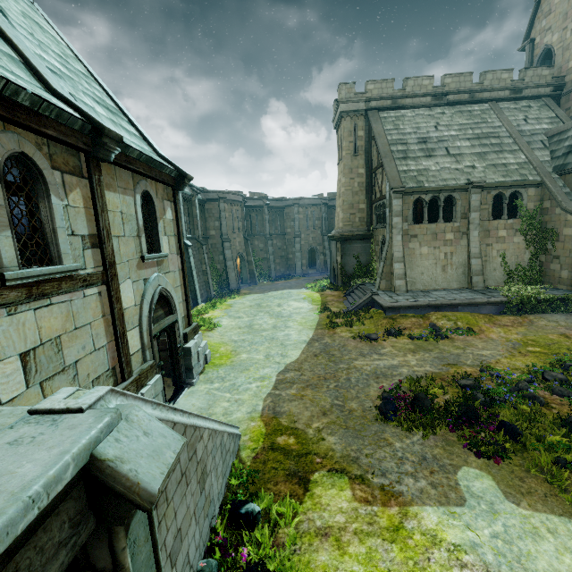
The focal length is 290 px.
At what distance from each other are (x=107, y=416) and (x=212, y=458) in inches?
140

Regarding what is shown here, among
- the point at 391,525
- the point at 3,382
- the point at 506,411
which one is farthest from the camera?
the point at 506,411

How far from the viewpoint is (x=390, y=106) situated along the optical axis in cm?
2281

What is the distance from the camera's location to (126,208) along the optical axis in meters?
7.53

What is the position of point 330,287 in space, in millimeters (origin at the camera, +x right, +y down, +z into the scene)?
(3853, 117, 24906)

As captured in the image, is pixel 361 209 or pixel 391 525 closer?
pixel 391 525

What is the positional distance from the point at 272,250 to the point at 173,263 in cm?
2726

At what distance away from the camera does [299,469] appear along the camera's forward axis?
21.2ft

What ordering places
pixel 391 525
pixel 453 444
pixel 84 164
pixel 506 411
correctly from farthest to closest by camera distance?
pixel 506 411 > pixel 453 444 > pixel 84 164 > pixel 391 525

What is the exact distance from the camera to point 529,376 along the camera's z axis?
9.67 metres

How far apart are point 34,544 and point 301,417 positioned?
7.14m

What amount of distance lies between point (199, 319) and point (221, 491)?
12.2 m

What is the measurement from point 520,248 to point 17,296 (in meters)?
24.4

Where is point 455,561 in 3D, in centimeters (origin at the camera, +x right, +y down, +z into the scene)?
(266, 434, 450)

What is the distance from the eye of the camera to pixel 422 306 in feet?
52.2

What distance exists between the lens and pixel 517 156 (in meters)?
19.3

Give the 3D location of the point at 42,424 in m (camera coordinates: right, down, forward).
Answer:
(-1.97, 1.12, 2.31)

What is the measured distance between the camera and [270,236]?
122 ft

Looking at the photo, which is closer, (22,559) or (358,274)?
(22,559)

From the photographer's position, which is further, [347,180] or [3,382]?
[347,180]

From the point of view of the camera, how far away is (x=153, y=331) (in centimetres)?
831

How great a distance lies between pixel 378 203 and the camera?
22.0 m

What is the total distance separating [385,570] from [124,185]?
961 cm
